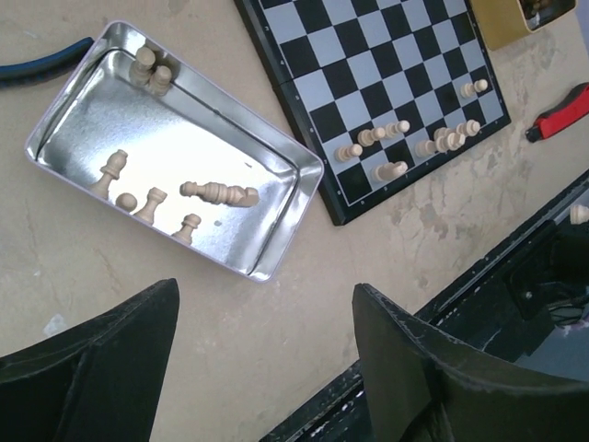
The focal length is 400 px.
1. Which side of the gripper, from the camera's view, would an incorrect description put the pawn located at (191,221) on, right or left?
right
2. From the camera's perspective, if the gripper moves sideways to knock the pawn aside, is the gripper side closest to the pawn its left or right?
left
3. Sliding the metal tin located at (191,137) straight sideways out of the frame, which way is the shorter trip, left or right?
left
